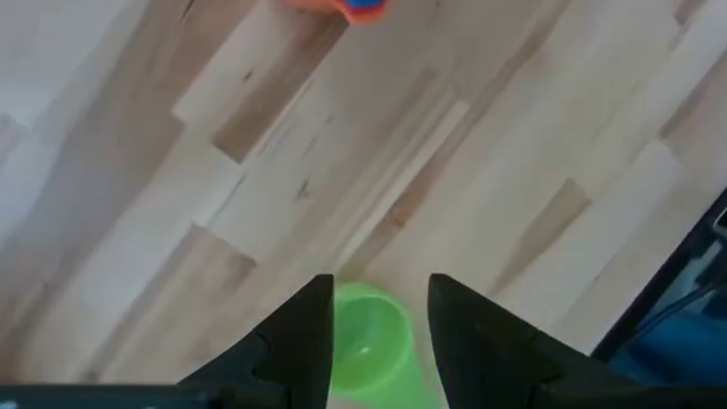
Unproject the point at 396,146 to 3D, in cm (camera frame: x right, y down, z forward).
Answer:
(1.9, -3.5, 26.8)

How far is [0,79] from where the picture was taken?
19.7cm

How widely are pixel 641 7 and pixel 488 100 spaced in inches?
4.96

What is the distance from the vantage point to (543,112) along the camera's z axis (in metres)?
0.30

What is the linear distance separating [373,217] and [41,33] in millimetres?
192

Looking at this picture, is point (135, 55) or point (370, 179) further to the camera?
point (370, 179)

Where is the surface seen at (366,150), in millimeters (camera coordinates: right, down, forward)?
(1, -32, 262)

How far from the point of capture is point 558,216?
32.0cm

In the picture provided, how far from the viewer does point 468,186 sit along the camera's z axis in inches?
11.43

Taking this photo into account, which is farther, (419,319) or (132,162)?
(419,319)

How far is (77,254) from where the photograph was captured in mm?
223

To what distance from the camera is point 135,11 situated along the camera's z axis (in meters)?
0.21

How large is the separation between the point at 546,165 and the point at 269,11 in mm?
203

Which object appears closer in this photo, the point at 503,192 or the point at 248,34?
the point at 248,34

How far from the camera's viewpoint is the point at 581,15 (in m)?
0.29

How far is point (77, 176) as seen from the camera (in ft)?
0.71

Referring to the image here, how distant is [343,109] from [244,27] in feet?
0.22

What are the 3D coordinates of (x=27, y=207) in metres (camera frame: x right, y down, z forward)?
(-0.167, 0.002, 0.212)

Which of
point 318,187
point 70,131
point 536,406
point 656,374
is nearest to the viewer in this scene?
point 536,406

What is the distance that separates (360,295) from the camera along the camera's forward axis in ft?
0.81

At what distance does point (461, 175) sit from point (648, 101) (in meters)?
0.15

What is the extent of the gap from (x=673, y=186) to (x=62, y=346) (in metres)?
0.43

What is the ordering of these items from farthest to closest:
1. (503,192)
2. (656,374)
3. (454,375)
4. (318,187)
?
(656,374)
(503,192)
(318,187)
(454,375)
